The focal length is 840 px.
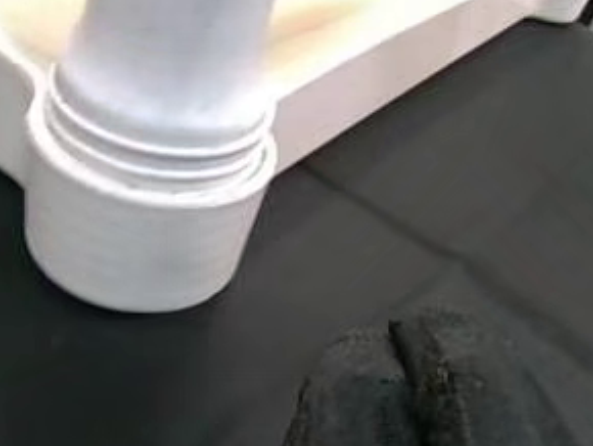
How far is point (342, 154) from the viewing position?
11.81 inches

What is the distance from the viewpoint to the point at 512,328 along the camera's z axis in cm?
25.3

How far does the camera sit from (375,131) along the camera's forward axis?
320mm

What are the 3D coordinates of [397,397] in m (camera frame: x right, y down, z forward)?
(0.009, 0.015, 0.071)

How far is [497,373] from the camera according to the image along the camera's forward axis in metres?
0.07

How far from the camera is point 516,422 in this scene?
0.218 ft

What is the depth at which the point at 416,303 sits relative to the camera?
245 millimetres

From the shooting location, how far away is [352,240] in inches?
10.24

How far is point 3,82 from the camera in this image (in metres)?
0.20

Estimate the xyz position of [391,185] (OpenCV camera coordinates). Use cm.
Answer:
(3.4, -1.3, 29.5)

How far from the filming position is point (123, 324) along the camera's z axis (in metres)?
0.19
